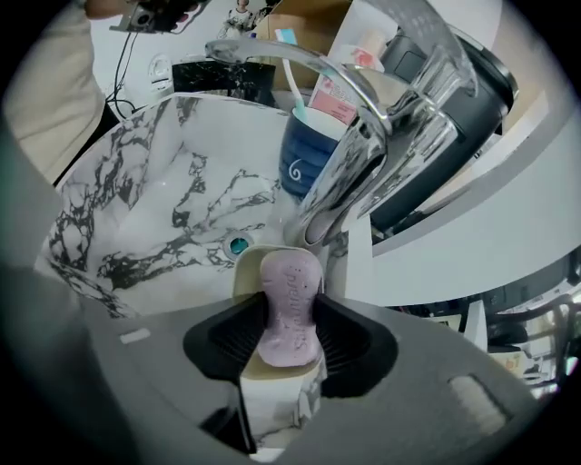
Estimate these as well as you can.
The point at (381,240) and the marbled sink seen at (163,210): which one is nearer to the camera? Closer: the marbled sink seen at (163,210)
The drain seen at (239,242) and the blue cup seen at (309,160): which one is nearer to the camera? Closer: the blue cup
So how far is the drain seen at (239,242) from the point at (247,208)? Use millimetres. Around 82 millimetres.
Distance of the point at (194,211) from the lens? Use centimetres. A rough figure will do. The camera is 25 centimetres from the point at (194,211).
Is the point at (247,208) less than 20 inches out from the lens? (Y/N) Y
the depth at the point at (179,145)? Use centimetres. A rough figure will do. Approximately 28 centimetres.
